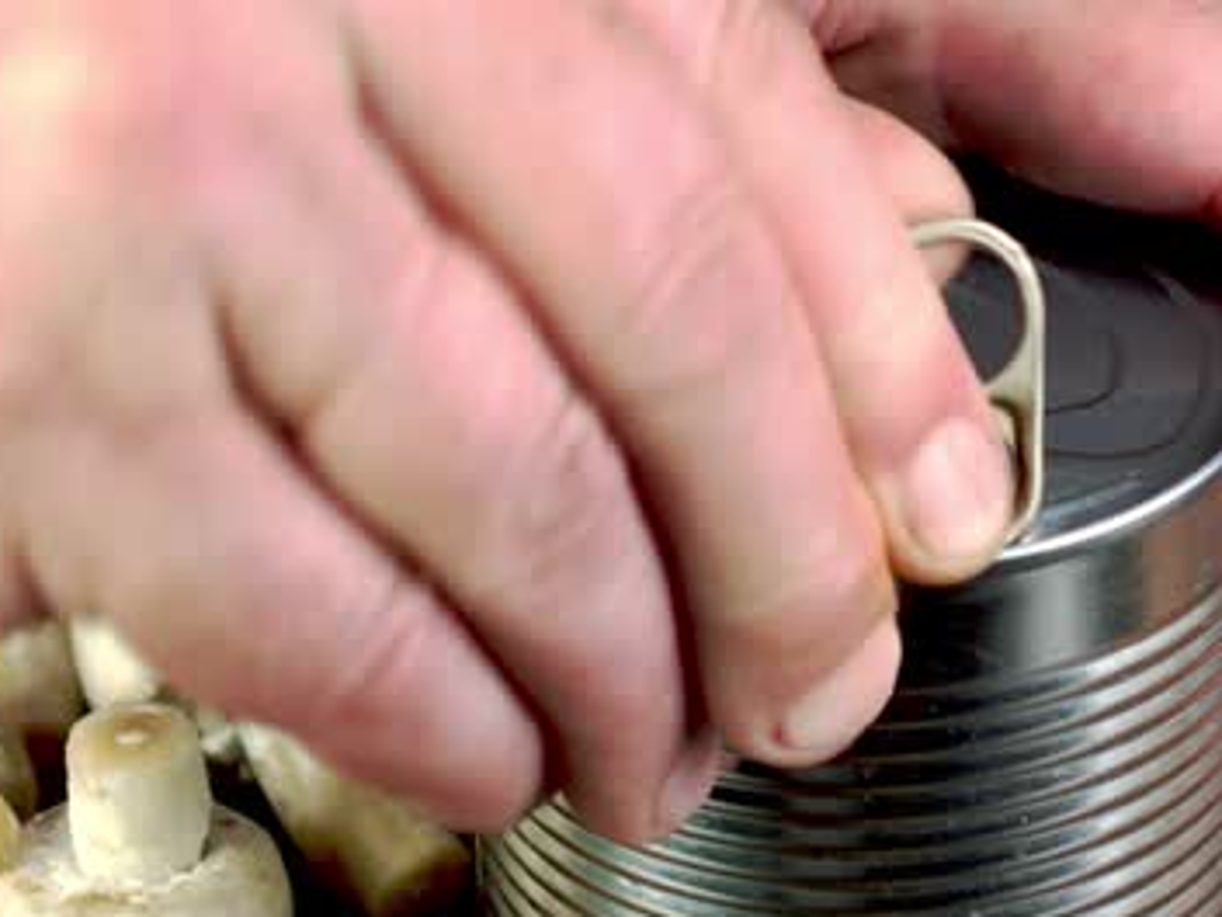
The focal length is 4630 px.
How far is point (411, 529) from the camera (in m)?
0.363
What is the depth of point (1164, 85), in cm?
46.4
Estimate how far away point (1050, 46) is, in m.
0.468
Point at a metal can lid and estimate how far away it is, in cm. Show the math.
Location: (1123, 349)
Opposite edges: (998, 168), (1189, 488)
Size in the image = √((1189 − 998)² + (488 − 168)²) = 373 px
Real size ≈ 3.5 cm
Depth = focal length × real size ÷ size in the image = 4630 × 3.5 ÷ 373 = 43.4 cm
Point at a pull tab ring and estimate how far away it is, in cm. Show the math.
Location: (1018, 366)
Opposite edges: (980, 220), (1032, 522)
Size in the image = √((1032 − 980)² + (522 − 220)²) = 306 px
Real size ≈ 2.7 cm
Depth = focal length × real size ÷ size in the image = 4630 × 2.7 ÷ 306 = 40.9 cm
